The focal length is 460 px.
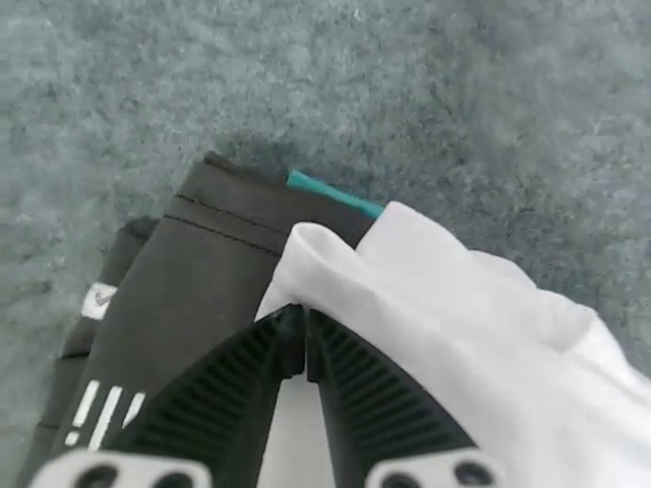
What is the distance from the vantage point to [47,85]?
147mm

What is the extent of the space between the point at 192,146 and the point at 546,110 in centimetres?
13.5

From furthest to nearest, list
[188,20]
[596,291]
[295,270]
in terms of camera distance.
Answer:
[596,291], [188,20], [295,270]

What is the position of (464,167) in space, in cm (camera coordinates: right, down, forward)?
(5.4, -2.8, 17.5)

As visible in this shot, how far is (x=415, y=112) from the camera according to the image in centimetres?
17.1

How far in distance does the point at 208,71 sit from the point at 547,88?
12.9 centimetres

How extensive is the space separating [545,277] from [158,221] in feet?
0.48

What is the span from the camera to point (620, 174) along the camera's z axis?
0.617ft

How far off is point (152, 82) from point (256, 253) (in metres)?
0.07

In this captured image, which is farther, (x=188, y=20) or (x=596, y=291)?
(x=596, y=291)

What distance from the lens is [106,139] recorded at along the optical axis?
0.15 metres

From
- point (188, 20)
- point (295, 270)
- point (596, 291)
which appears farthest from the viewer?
point (596, 291)

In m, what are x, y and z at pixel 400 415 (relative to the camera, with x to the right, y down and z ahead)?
(0.015, 0.034, 0.090)

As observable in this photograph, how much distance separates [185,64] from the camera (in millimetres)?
155

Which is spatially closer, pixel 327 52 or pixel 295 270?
pixel 295 270

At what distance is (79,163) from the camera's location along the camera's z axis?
0.493ft

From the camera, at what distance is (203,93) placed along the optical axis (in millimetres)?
157

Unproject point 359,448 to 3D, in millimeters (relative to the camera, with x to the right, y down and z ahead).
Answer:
(7, 37, 83)

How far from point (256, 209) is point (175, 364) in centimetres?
5.7

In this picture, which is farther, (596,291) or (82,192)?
(596,291)

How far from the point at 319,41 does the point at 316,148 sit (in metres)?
0.04

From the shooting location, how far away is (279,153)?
16.2cm

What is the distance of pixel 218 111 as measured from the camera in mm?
158
